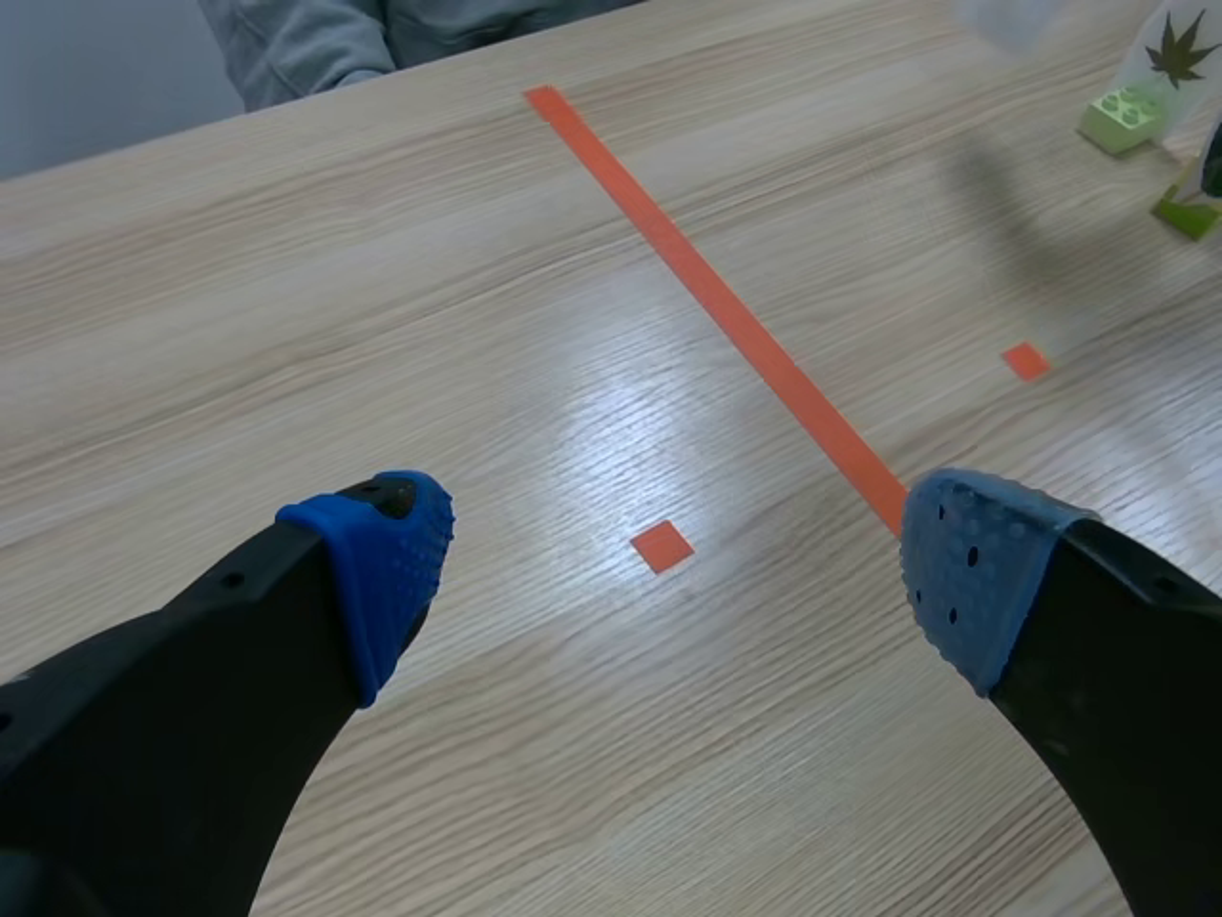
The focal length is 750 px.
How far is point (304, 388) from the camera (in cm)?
35.8
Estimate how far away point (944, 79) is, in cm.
49.7
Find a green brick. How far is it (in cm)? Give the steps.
Location: (1117, 123)
Opposite edges: (1087, 137), (1155, 103)
Apparent size = √((1155 - 1087)² + (137 - 103)²) = 76 px
True size ≈ 4.5 cm
Distance from the camera = focal length × true size / apparent size = 750 × 4.5 / 76 = 44.4 cm
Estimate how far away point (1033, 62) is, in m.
0.509
